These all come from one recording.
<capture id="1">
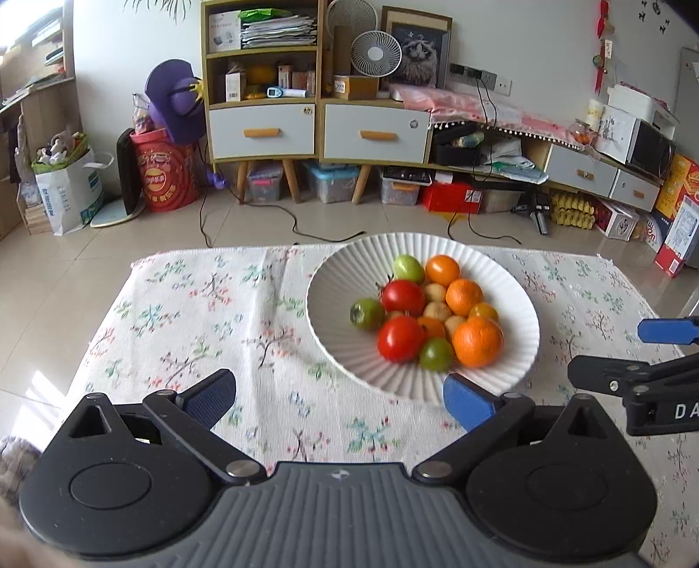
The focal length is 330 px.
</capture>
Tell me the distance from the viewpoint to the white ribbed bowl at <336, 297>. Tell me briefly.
Depth: 29.6 centimetres.

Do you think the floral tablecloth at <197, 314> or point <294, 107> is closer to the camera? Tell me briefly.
It looks like the floral tablecloth at <197, 314> is nearer.

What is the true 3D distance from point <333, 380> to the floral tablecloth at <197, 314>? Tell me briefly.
~15.9 centimetres

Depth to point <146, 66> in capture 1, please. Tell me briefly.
Close to 91.0 centimetres.

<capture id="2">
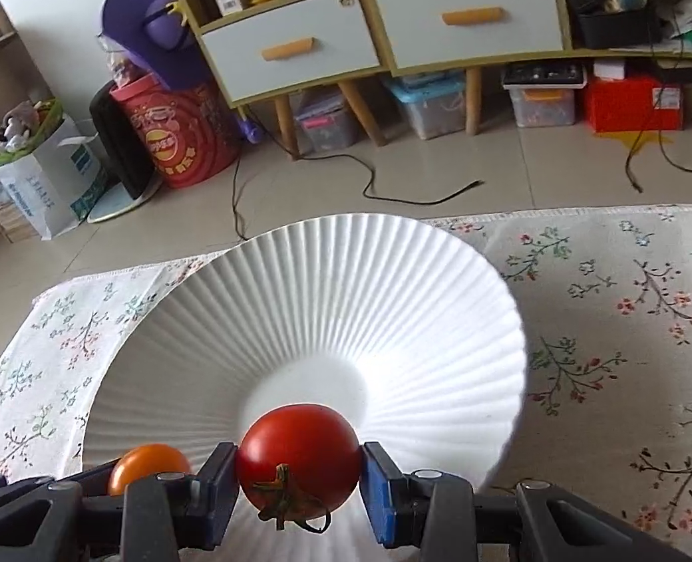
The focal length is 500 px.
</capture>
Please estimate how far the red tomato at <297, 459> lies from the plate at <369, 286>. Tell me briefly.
approx 14.9 centimetres

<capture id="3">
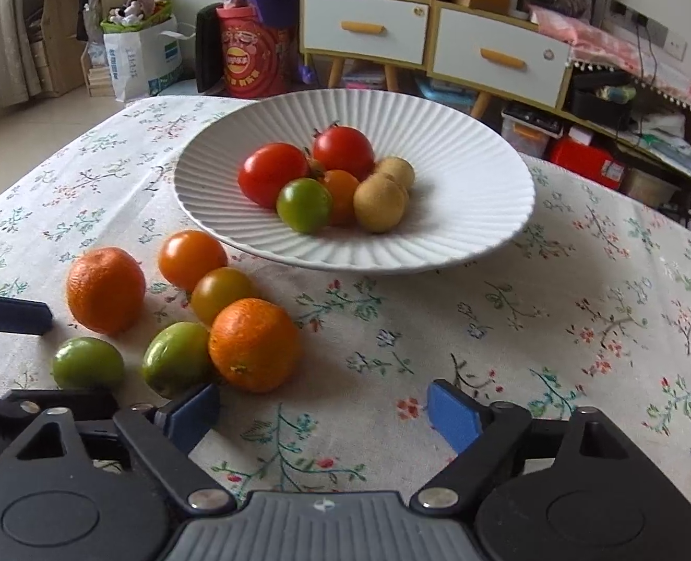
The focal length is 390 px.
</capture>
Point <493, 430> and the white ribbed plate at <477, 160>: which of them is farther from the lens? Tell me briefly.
The white ribbed plate at <477, 160>.

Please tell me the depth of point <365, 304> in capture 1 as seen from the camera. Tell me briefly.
Around 26.9 centimetres.

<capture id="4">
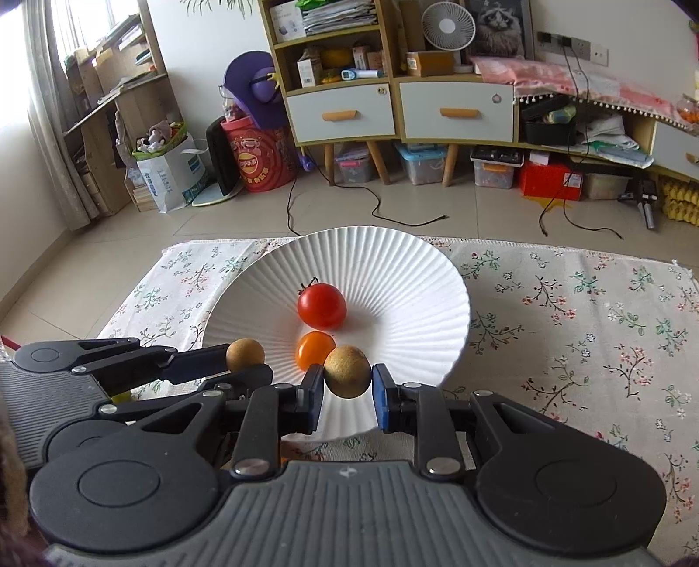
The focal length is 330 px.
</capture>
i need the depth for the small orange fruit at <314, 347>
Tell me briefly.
I'd say 23.3 centimetres.

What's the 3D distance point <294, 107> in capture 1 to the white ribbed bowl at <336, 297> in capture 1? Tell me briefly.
Roughly 90.3 centimetres.

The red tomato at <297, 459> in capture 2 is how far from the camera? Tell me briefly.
It's about 11.7 centimetres away.

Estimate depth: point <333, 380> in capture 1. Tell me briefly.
Looks like 25.9 centimetres.

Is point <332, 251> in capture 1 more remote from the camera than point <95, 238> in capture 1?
no

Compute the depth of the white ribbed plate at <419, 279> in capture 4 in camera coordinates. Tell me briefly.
It's about 26.5 centimetres away.

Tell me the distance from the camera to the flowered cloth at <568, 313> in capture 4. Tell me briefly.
About 24.7 centimetres.

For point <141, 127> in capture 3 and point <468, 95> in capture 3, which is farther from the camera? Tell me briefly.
I'd go with point <468, 95> in capture 3.

